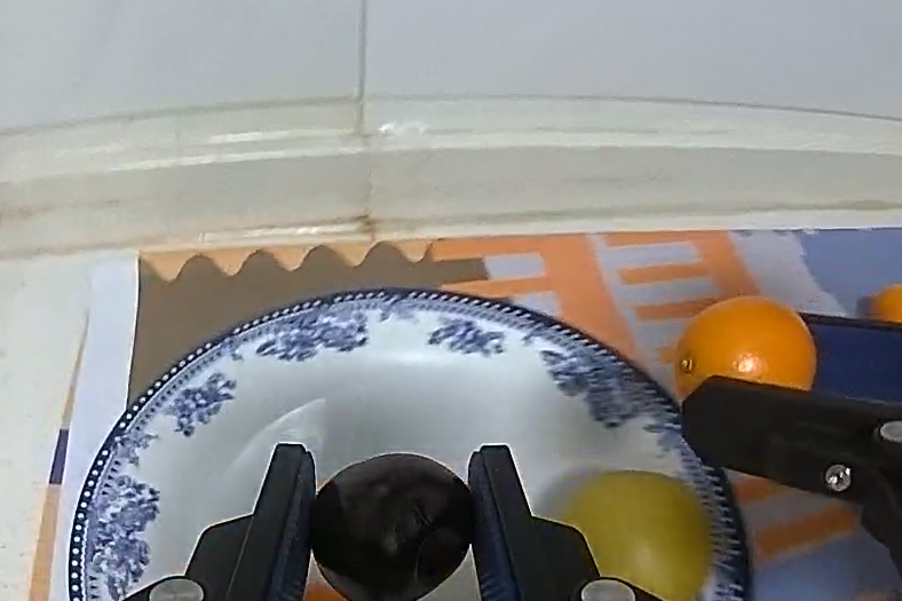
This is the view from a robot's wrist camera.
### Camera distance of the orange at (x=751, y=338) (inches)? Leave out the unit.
5.4

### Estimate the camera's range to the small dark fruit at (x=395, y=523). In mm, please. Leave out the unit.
105

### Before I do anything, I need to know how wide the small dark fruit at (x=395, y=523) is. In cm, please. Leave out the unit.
2.8

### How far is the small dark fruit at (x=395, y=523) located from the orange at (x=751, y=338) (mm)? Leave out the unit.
86

